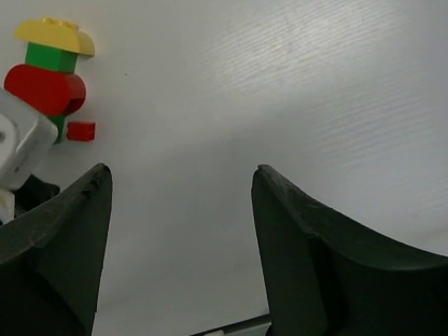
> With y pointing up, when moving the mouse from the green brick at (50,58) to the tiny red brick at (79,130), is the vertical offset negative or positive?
negative
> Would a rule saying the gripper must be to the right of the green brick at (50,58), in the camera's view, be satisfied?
yes
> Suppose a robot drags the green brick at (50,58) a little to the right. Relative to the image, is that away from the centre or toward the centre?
toward the centre
